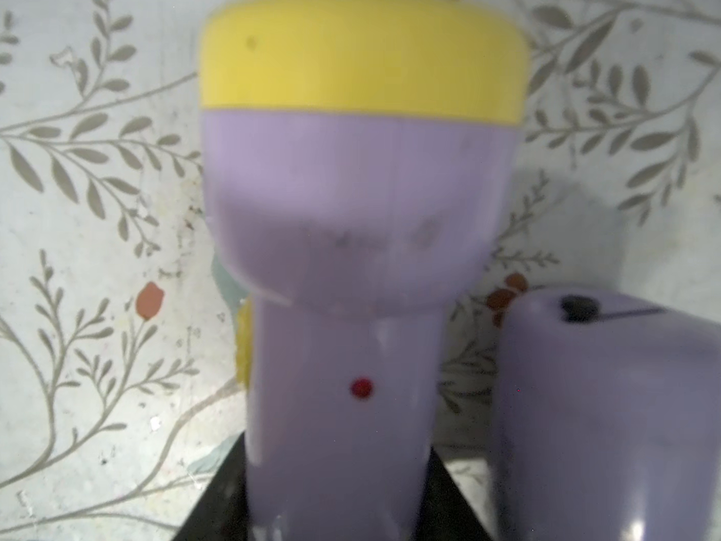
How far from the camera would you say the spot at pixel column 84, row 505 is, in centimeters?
10 cm
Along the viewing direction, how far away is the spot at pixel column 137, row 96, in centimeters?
7 cm
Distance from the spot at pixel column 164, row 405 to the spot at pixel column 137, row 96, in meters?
0.07 m
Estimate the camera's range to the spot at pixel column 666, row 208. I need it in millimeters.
83 mm
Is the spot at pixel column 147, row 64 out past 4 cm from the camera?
yes
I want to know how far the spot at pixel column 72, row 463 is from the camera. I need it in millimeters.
99 mm
